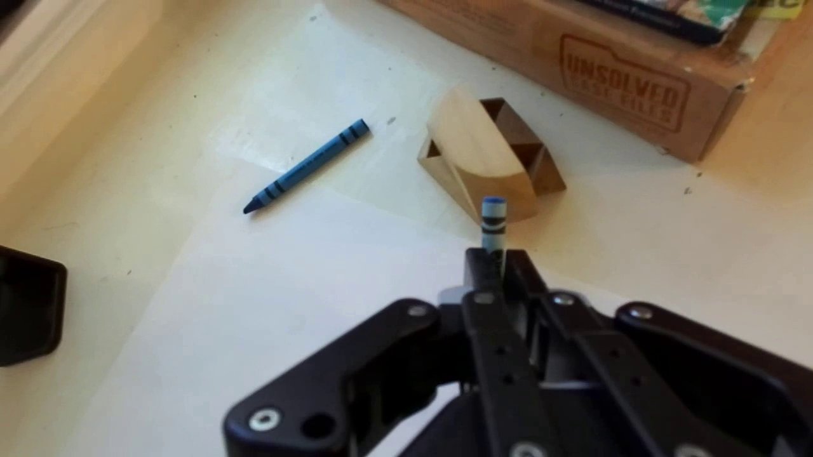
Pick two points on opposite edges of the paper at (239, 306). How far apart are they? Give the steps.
Real size: about 19.7 cm
Edges: (80, 423), (374, 209)
Apparent size = sqrt((374 - 80)^2 + (423 - 209)^2) = 364 px
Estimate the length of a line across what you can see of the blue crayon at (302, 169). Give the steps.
Real size: about 8.5 cm
Edges: (244, 212), (365, 124)
Apparent size = sqrt((365 - 244)^2 + (212 - 124)^2) = 150 px
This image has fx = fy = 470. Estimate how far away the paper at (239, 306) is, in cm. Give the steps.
Depth = focal length * real size / apparent size = 470 * 19.7 / 364 = 25.4 cm
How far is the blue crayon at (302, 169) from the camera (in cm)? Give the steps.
Depth = focal length * real size / apparent size = 470 * 8.5 / 150 = 26.6 cm
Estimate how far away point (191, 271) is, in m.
0.266
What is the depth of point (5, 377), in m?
0.279
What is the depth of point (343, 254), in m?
0.242
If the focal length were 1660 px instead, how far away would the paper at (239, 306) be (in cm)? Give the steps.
Depth = focal length * real size / apparent size = 1660 * 19.7 / 364 = 89.8 cm
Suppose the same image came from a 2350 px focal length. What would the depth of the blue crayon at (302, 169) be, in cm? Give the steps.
Depth = focal length * real size / apparent size = 2350 * 8.5 / 150 = 133.2 cm
